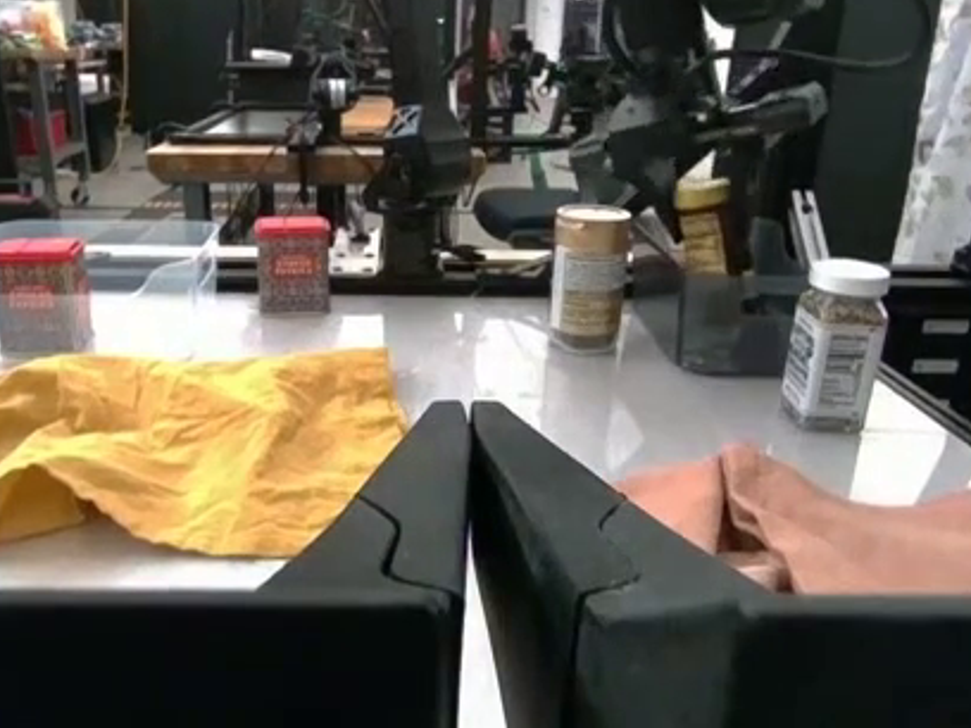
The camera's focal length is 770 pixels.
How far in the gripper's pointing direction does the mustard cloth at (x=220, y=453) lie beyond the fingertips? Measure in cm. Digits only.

30.2

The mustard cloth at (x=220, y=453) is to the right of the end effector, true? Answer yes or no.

no

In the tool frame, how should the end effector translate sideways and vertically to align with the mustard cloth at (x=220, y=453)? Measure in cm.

left: 11.9, down: 18.1

